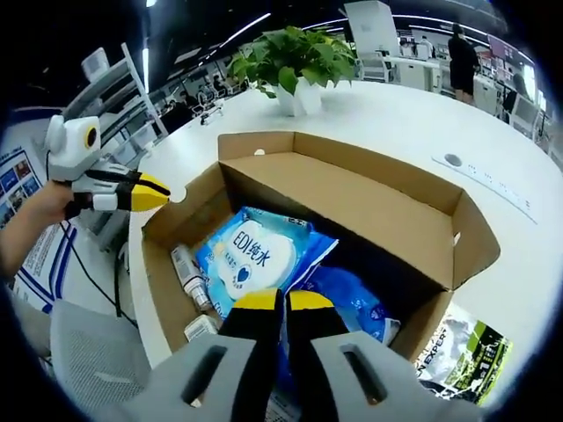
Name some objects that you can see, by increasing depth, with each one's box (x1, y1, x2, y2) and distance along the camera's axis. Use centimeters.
blue plastic package: [301, 266, 400, 346], 11.1 cm
cardboard box: [143, 132, 500, 361], 11.5 cm
blue plastic package: [195, 207, 338, 319], 16.2 cm
potted green plant: [230, 26, 355, 116], 38.2 cm

